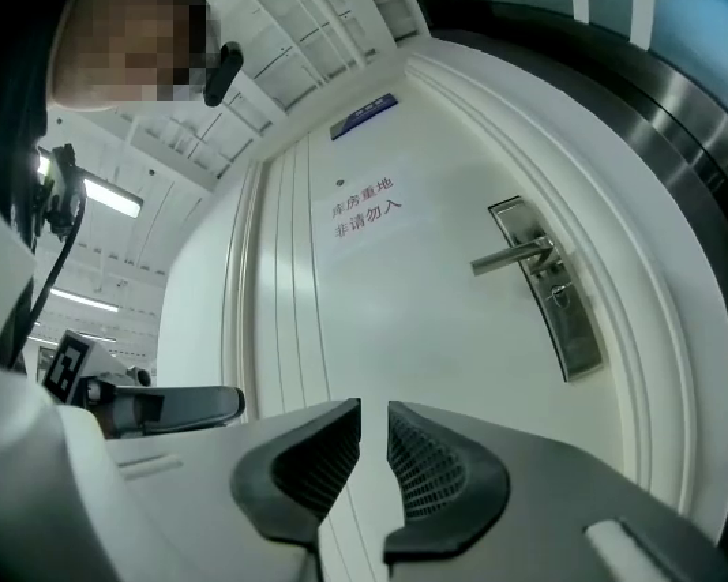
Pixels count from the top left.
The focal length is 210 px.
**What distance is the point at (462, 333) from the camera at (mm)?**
Roughly 320 mm from the viewpoint.

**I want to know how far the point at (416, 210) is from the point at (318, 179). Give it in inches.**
They're about 16.3 in apart.

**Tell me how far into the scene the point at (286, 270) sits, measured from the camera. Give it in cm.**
About 59.7 cm.

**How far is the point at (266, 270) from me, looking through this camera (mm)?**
That's 654 mm.

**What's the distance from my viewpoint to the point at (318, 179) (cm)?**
Roughly 66.8 cm from the viewpoint.

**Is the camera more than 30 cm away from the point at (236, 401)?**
No

